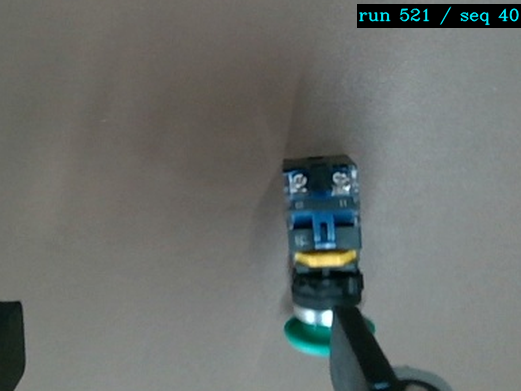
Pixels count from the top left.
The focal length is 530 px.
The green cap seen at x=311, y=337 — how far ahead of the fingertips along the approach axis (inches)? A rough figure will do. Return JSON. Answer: {"answer_in": 2}
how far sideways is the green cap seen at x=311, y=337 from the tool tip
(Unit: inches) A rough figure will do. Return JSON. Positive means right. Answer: {"right_in": 2}
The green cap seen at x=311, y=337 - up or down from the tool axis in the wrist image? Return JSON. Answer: {"answer": "down"}
